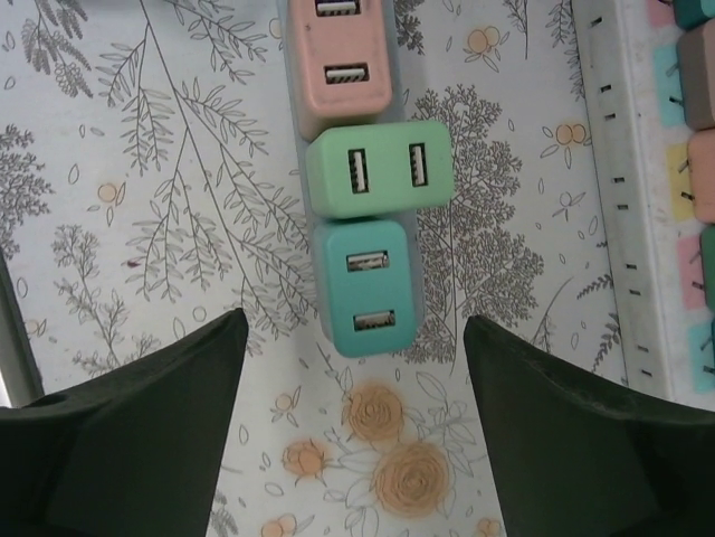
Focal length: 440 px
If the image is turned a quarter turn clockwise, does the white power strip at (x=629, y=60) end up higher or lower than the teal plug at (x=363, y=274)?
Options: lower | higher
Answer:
lower
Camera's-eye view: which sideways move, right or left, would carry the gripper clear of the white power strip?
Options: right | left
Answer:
left
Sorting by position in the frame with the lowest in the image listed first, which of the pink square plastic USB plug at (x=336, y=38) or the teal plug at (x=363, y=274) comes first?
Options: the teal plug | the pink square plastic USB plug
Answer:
the teal plug
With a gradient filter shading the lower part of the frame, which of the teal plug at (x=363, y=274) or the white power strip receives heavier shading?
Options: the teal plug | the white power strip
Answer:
the teal plug
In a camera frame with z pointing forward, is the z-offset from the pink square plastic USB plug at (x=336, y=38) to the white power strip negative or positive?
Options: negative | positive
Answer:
positive
